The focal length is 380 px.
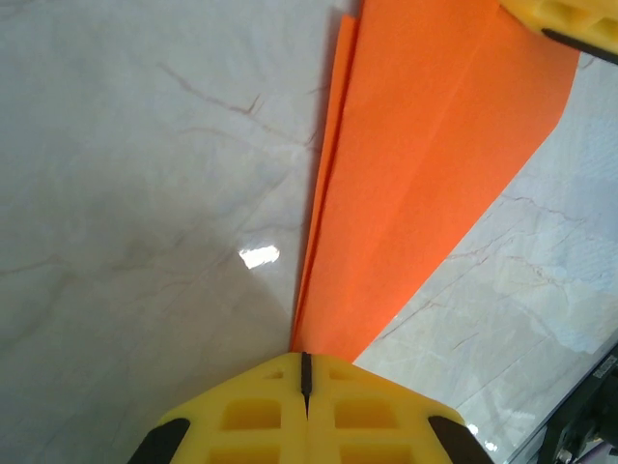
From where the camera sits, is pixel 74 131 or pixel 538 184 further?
pixel 538 184

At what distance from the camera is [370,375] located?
0.253ft

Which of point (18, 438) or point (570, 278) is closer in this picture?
point (18, 438)

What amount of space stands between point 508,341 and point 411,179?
13.0cm

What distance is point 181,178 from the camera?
6.3 centimetres

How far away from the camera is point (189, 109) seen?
2.40 inches

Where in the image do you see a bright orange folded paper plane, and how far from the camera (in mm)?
[435,164], 103 mm

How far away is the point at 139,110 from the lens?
5.7cm

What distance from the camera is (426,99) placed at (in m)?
0.091

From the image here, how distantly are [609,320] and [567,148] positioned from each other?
24.1 cm

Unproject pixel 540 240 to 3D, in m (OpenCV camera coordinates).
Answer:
(0.106, 0.003, 0.169)

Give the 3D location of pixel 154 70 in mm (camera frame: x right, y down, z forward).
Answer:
(-22, -24, 56)

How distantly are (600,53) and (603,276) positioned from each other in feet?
0.716

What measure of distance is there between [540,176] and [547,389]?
0.609 feet

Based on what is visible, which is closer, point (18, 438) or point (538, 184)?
point (18, 438)

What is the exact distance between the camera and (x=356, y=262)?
0.310ft

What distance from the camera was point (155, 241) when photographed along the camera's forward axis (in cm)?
6.4

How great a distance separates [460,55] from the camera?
0.094 m
